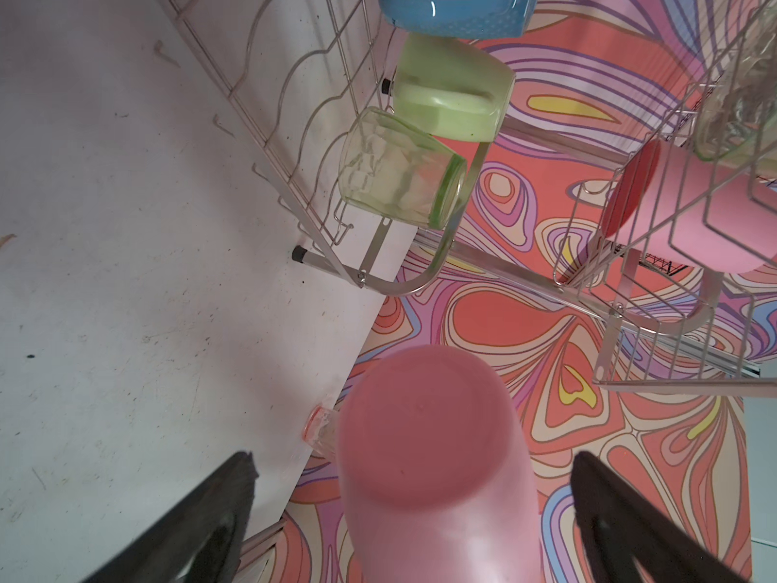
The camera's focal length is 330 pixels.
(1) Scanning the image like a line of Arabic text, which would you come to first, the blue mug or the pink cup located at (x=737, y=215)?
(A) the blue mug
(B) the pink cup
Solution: (B) the pink cup
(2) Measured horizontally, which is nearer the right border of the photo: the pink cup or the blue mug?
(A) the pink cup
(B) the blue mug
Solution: (A) the pink cup
